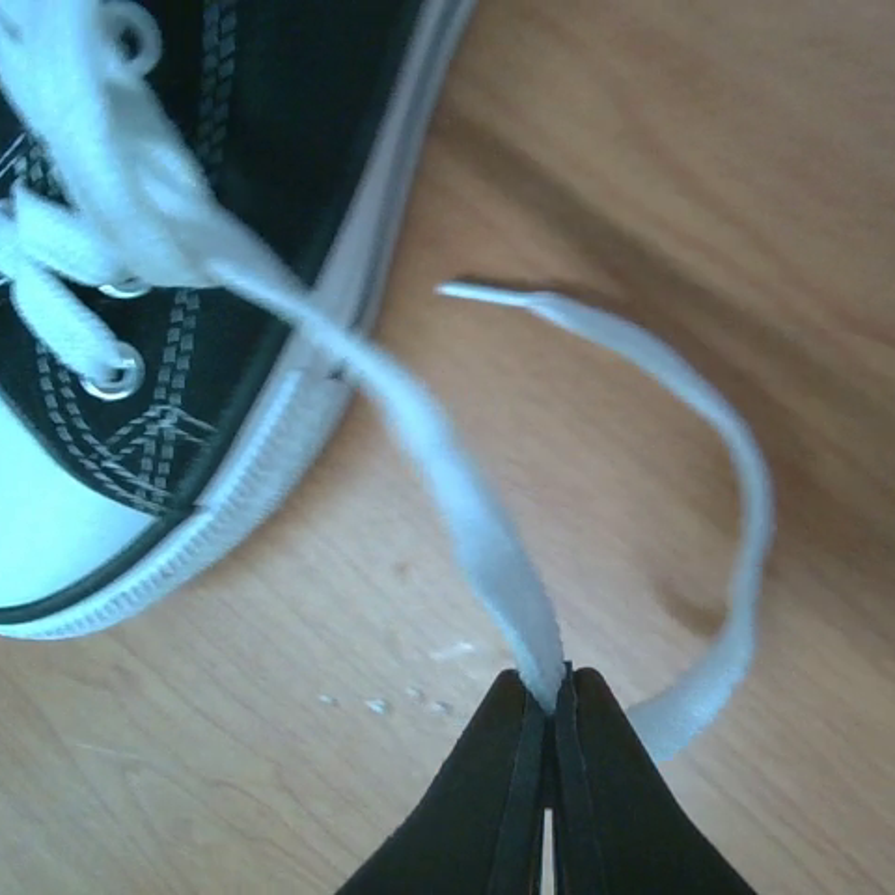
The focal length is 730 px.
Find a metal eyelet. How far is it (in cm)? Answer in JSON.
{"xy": [125, 381], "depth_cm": 11.8}
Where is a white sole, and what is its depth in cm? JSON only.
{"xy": [301, 405], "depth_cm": 13.5}
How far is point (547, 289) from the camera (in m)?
0.14
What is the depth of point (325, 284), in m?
0.12
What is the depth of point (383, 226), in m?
0.14
